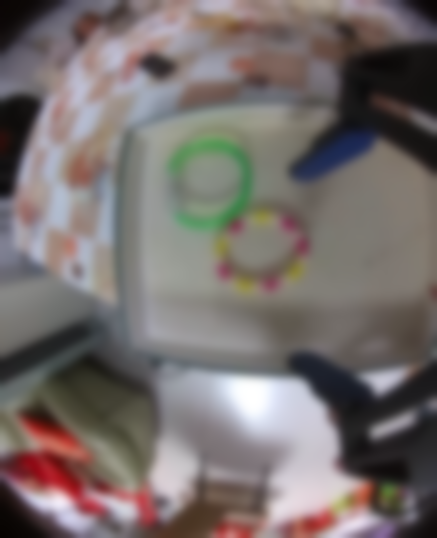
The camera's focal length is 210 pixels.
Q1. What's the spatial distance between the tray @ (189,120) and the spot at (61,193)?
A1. Around 21.5cm

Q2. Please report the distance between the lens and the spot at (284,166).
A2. Around 15.3cm

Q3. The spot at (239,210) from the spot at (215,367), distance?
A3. Around 12.7cm

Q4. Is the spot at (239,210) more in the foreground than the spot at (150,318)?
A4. Yep

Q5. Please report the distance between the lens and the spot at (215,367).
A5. Around 15.3cm

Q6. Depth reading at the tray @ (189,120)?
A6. Around 14.5cm

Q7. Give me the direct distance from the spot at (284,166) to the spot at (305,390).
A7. Around 94.2cm

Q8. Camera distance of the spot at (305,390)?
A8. Around 77.4cm

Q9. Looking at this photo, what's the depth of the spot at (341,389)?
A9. Around 6.6cm

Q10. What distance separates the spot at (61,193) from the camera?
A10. Around 20.9cm

